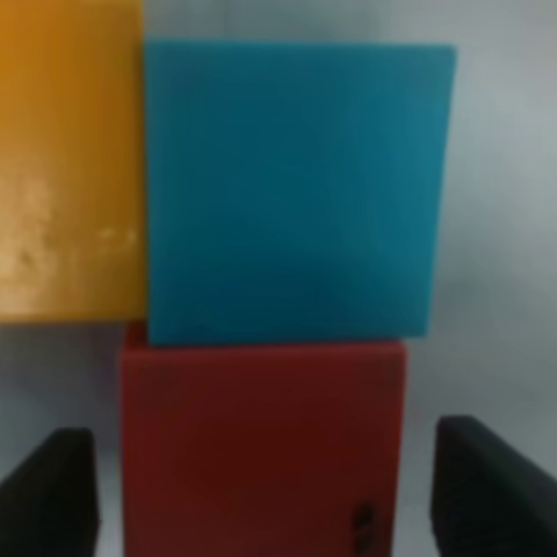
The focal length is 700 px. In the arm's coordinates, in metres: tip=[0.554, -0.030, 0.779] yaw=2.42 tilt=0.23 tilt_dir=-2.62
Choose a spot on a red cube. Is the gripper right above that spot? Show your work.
Red cube: pixel (259, 446)
Where the gripper would land: (246, 455)
Offset right in the picture ≈ -0.001 m
Offset up in the picture ≈ 0.009 m
Picture right, in the arm's axes = (cos(yaw), sin(yaw)) = (cos(2.42), sin(2.42)) = (-0.751, 0.661)
Picture up, in the arm's axes = (-sin(yaw), cos(yaw)) = (-0.661, -0.751)
Move = offset right · picture right + offset up · picture up = -0.001 · (-0.751, 0.661) + 0.009 · (-0.661, -0.751) = (-0.005, -0.007) m
Target = tip + move = (0.554, -0.030) + (-0.005, -0.007) = (0.549, -0.037) m
Distance to move = √((-0.005)² + (-0.007)²) = 0.009 m
Lined up (within 0.02 m)? 0.009 < 0.02, so yes
